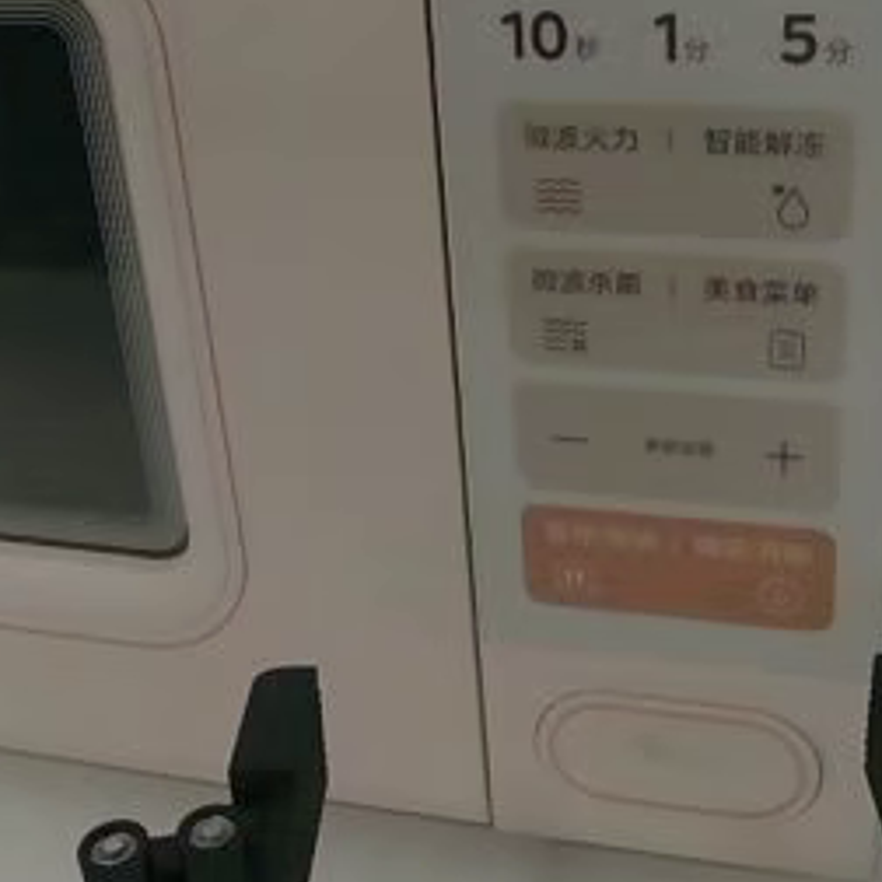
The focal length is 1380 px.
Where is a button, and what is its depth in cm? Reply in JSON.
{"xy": [680, 743], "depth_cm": 27.7}
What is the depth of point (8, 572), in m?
0.306
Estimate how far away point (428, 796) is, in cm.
30.0
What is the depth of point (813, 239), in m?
0.227
